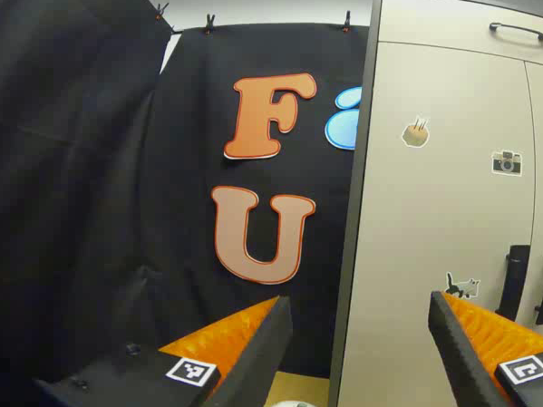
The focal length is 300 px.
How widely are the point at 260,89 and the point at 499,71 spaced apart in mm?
700

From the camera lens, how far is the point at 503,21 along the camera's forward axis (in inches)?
11.74

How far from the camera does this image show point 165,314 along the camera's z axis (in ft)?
2.942

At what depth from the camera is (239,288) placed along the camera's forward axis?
0.890 m

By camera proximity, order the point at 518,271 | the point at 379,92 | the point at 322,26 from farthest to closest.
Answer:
the point at 322,26
the point at 379,92
the point at 518,271

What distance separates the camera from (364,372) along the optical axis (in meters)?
0.373

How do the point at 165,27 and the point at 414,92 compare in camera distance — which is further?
the point at 165,27

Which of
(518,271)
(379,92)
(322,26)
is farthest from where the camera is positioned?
(322,26)

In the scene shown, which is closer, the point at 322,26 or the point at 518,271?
the point at 518,271

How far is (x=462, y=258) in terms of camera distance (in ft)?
1.067

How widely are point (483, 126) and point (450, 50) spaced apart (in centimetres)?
16.4

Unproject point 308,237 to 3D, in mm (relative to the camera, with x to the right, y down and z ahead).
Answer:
(102, 109, 815)

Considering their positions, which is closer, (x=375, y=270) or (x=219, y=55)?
(x=375, y=270)

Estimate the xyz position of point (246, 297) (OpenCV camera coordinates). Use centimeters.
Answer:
(-9.6, 33.8, 88.5)

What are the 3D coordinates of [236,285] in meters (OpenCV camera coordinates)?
(-0.124, 0.292, 0.892)

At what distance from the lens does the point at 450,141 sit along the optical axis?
0.336 metres

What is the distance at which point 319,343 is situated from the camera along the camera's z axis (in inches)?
32.38

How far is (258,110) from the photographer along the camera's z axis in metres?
0.855

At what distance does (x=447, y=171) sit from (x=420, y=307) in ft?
0.733

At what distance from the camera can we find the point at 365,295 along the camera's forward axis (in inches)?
14.67

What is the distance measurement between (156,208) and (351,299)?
707mm

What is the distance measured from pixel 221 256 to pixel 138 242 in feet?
0.922

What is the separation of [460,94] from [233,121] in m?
0.687
